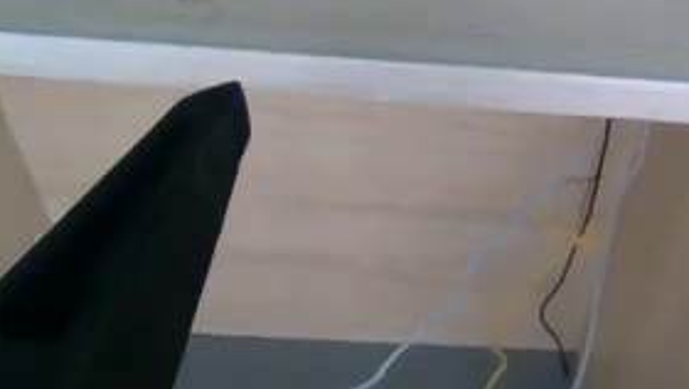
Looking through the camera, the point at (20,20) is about 12.6 inches away.
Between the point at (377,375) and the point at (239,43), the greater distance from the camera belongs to the point at (377,375).
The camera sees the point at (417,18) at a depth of 12.5 inches.
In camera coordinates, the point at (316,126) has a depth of 39.3 inches.
